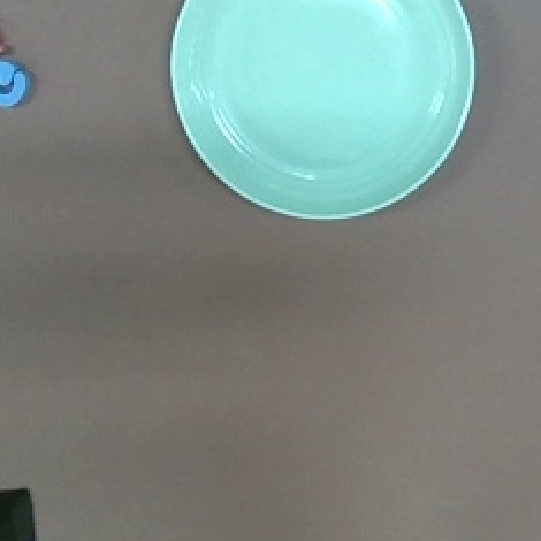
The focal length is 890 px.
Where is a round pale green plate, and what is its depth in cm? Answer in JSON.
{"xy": [323, 51], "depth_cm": 60.1}
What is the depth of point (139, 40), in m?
0.606
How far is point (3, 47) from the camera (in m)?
0.609
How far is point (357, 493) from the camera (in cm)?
66.5
